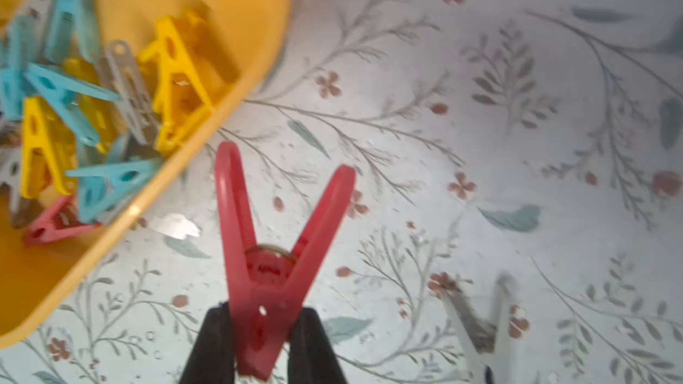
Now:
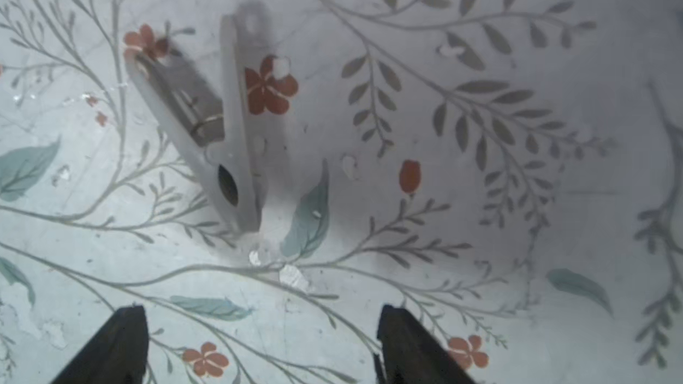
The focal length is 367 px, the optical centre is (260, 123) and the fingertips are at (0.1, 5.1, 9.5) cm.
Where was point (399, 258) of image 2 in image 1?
out of view
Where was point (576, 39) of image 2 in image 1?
out of view
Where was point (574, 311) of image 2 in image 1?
out of view
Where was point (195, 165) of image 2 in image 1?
[472, 362]
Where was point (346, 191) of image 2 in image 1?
out of view
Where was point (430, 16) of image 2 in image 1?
[613, 308]
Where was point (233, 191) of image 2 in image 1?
[491, 383]
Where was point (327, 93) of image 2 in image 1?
[546, 333]
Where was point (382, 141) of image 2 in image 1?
[577, 369]
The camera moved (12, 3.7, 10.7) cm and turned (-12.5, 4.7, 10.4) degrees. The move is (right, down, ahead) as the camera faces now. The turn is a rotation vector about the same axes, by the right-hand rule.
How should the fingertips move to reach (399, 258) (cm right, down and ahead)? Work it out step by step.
Same point in image 1: out of view, so can't triangulate
Depth by eye: about 11.4 cm
Right of the camera: about 4.3 cm
Down from the camera: about 3.9 cm
Offset = (right, down, depth) - fingertips = (4.3, 3.9, 11.4) - (0.1, 5.1, 9.5) = (4.2, -1.2, 1.9) cm
Between the fingers? no
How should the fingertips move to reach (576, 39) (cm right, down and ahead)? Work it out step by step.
Same point in image 1: out of view, so can't triangulate
Depth by eye: about 9.2 cm
Right of the camera = (x - centre x) * depth / focal length = (576 - 260) * 9.2 / 367 = 7.9 cm
Down from the camera = (y - centre y) * depth / focal length = (39 - 123) * 9.2 / 367 = -2.1 cm
Offset = (right, down, depth) - fingertips = (7.9, -2.1, 9.2) - (0.1, 5.1, 9.5) = (7.8, -7.2, -0.3) cm
Between the fingers? no
